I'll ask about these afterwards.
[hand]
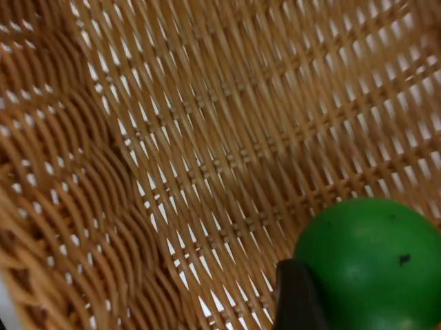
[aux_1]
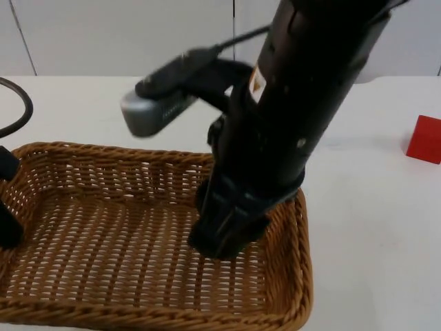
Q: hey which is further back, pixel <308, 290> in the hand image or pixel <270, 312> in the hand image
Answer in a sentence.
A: Pixel <270, 312> in the hand image is further.
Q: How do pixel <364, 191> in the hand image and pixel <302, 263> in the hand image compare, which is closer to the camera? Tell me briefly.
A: Should be pixel <302, 263> in the hand image.
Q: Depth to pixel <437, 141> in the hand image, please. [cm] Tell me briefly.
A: 16.4 cm from the camera.
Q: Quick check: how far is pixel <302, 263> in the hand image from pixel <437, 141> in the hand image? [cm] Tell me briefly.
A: roughly 8.8 cm
